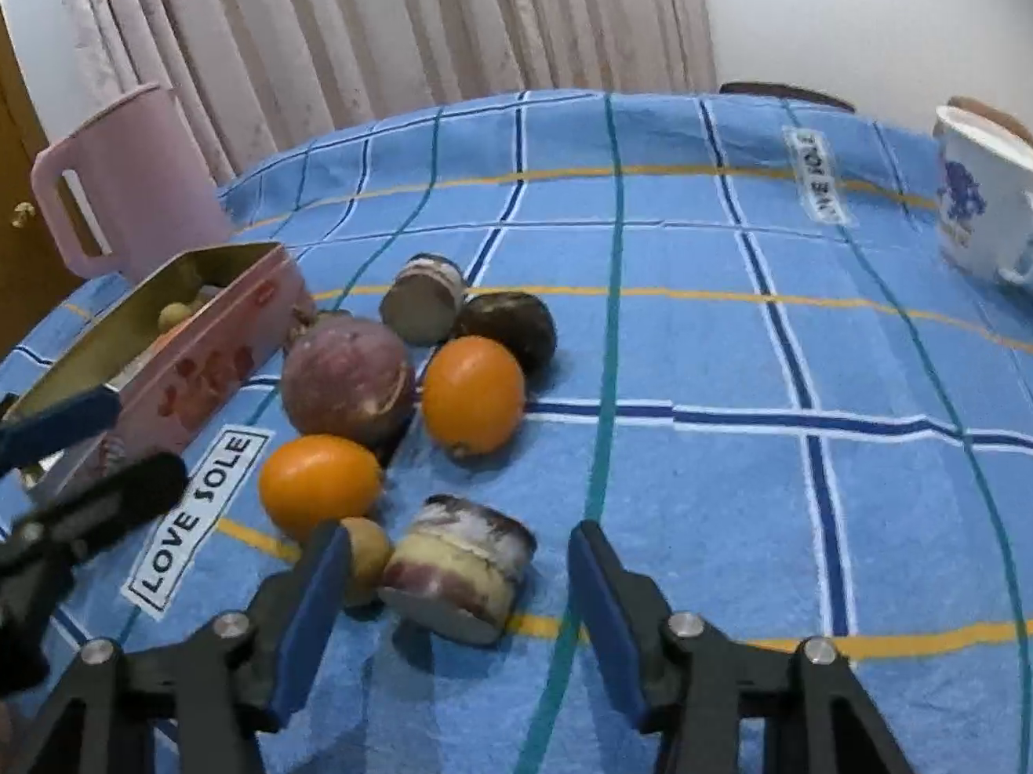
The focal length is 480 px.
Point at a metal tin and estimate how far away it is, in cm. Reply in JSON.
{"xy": [455, 573], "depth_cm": 10.6}
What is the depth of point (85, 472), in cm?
17.0
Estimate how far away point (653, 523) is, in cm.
13.0
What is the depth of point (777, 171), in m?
0.255
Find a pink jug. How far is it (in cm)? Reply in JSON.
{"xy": [137, 162], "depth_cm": 35.9}
